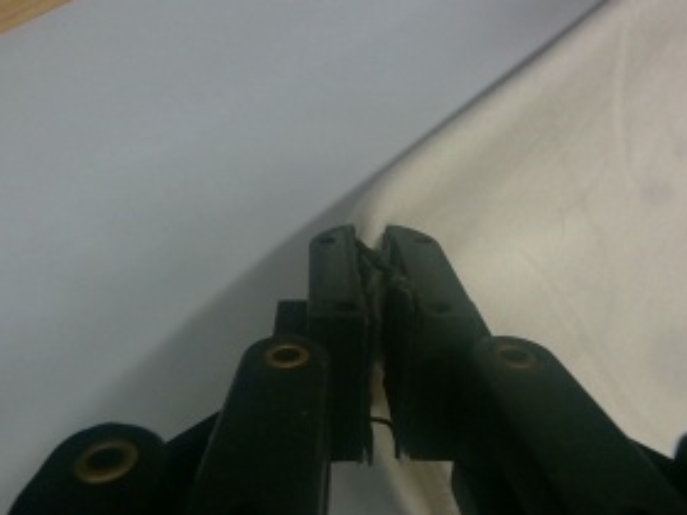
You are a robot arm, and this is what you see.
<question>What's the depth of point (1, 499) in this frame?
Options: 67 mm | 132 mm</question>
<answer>132 mm</answer>
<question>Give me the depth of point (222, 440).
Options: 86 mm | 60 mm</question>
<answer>60 mm</answer>
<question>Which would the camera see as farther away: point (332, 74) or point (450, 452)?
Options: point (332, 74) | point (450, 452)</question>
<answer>point (332, 74)</answer>
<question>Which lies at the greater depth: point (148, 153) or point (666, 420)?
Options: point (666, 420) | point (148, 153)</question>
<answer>point (148, 153)</answer>
